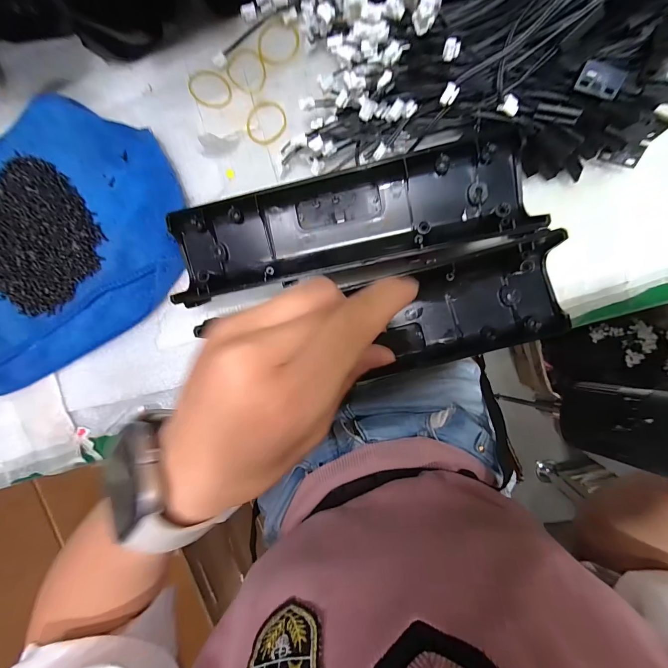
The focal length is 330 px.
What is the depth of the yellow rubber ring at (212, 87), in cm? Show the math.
Edge pixels: (188, 89), (231, 89)
True span ≈ 3.3 cm
Apparent span = 231 - 188 = 43 px
Distance = focal length * true span / apparent span = 330 * 3.3 / 43 = 25.3 cm
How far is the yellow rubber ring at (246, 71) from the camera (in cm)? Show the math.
Edge pixels: (249, 49), (249, 94)
True span ≈ 3.4 cm
Apparent span = 94 - 49 = 45 px
Distance = focal length * true span / apparent span = 330 * 3.4 / 45 = 24.9 cm
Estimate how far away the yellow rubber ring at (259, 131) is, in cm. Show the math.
Edge pixels: (266, 100), (266, 146)
True span ≈ 3.5 cm
Apparent span = 146 - 100 = 46 px
Distance = focal length * true span / apparent span = 330 * 3.5 / 46 = 25.1 cm
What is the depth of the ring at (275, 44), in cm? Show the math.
Edge pixels: (278, 21), (278, 66)
True span ≈ 3.2 cm
Apparent span = 66 - 21 = 45 px
Distance = focal length * true span / apparent span = 330 * 3.2 / 45 = 23.5 cm
